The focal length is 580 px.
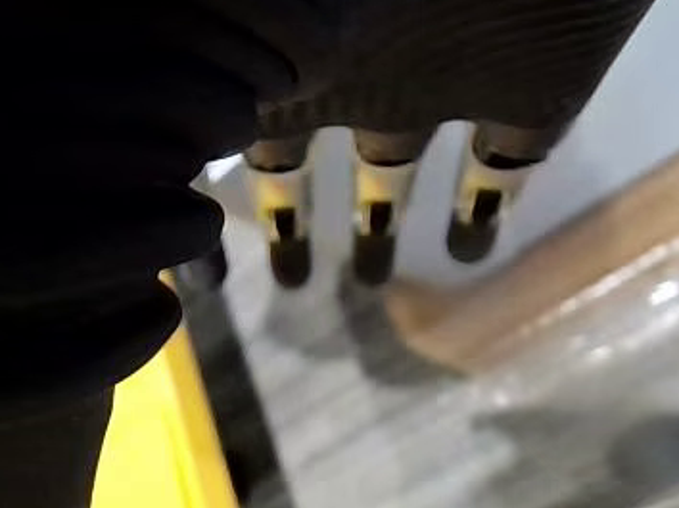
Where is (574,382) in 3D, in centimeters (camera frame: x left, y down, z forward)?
(-22.3, 12.3, 55.5)

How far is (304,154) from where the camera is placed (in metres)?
0.129

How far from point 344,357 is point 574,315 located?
25.5 cm

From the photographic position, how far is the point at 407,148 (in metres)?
0.129

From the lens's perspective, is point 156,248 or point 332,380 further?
point 332,380

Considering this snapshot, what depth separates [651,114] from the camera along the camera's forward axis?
1.189 feet

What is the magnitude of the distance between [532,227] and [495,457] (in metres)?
0.260

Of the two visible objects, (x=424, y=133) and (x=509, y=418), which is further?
(x=509, y=418)

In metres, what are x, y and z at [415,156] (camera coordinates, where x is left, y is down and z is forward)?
(-0.017, -0.021, 0.136)

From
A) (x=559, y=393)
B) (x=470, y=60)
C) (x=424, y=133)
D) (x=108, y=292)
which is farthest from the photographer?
(x=559, y=393)

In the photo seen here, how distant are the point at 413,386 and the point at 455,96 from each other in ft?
1.846

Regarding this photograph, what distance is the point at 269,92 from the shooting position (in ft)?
0.231

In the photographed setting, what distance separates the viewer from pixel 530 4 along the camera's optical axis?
8.1 centimetres

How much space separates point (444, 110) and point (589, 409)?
1.689 feet

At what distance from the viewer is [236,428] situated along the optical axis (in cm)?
73.0

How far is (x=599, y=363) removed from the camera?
0.550 meters

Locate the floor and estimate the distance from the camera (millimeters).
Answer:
(353, 499), 627 millimeters

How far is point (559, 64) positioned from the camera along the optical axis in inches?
3.73
